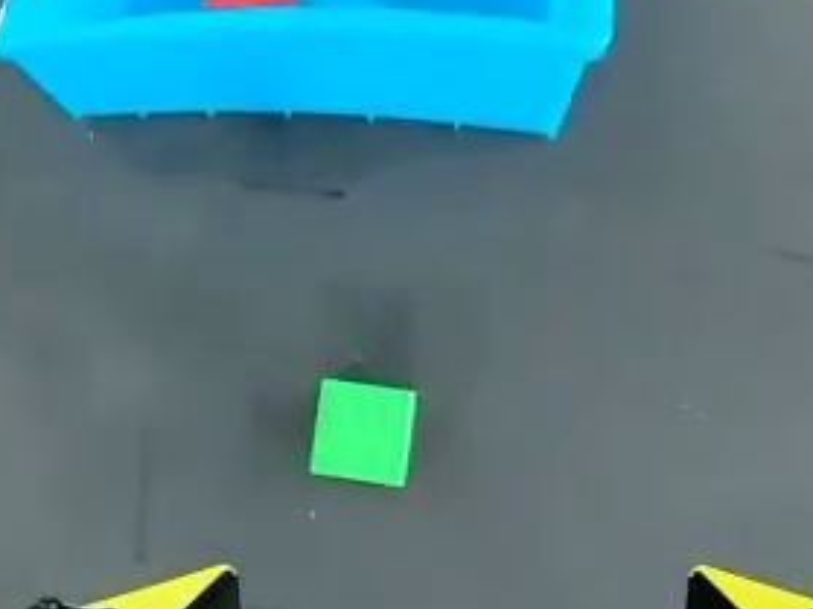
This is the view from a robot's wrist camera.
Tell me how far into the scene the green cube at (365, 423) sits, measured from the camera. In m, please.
0.18
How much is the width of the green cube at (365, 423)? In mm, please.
30
